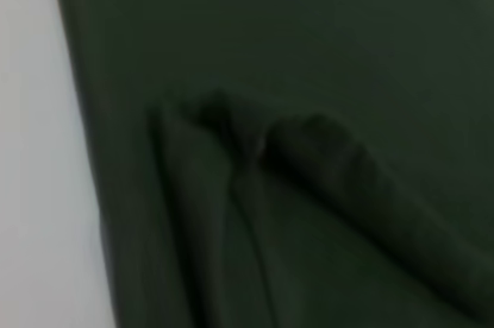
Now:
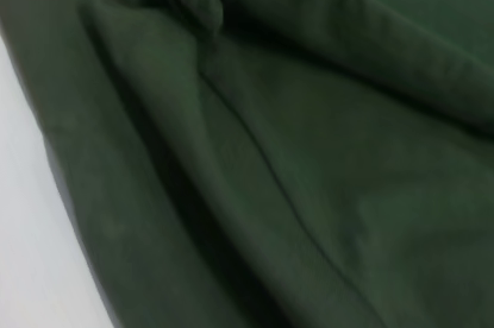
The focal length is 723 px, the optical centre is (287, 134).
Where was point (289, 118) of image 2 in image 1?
[294, 245]
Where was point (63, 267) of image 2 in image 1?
[96, 327]
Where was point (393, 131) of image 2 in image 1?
[373, 277]
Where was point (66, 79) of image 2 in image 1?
[126, 168]
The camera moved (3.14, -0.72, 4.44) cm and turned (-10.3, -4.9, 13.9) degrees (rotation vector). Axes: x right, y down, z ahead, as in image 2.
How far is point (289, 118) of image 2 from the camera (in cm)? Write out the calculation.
In image 1: (294, 245)
Lens distortion: small
Without the rotation = (294, 245) rotated by (10.3, 4.9, -13.9) degrees = (366, 103)
Disparity in x = 366 - 289 = 77 px
Pixels from centre = 366 - 287 = 79 px
Depth = (focal length * move right - pixels from centre * move ahead) / disparity = (723 * 3.14 - 79 * 4.44) / 77 = (2270.22 - 350.76) / 77 = 1919.46 / 77 = 24.9 cm
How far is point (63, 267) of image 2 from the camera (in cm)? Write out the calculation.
In image 1: (96, 327)
Lens distortion: small
Without the rotation = (96, 327) rotated by (10.3, 4.9, -13.9) degrees = (200, 222)
Disparity in x = 200 - 63 = 137 px
Pixels from centre = 200 - 287 = -87 px
Depth = (focal length * move right - pixels from centre * move ahead) / disparity = (723 * 3.14 - (-87) * 4.44) / 137 = (2270.22 - (-386.28)) / 137 = 2656.5 / 137 = 19.4 cm
